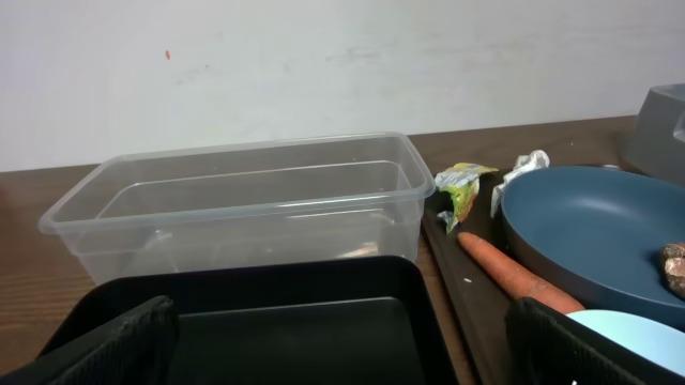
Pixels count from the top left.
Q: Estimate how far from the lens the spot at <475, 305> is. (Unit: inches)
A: The camera is separated from the spot at <475, 305> by 11.5 inches.
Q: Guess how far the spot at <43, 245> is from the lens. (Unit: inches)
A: The distance between the lens and the spot at <43, 245> is 16.0 inches.
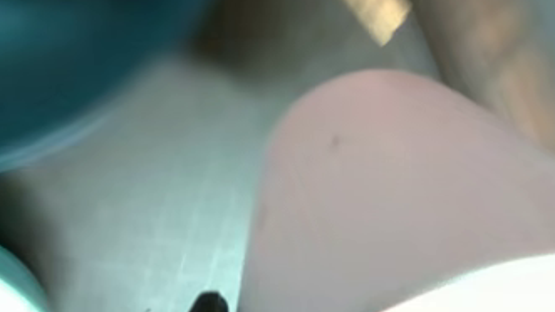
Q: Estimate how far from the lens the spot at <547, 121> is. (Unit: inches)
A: The camera is separated from the spot at <547, 121> by 10.1 inches.
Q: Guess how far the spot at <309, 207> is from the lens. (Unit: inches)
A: The distance between the lens and the spot at <309, 207> is 3.3 inches.
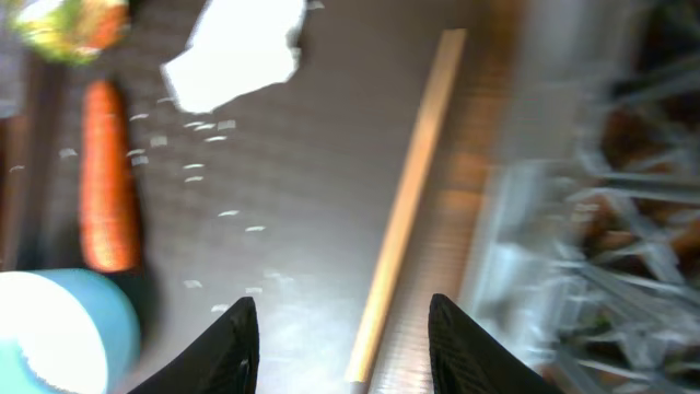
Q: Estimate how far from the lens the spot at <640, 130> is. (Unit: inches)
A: The camera is separated from the spot at <640, 130> by 8.0 inches.
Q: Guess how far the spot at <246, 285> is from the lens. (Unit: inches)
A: The distance between the lens and the spot at <246, 285> is 10.1 inches.
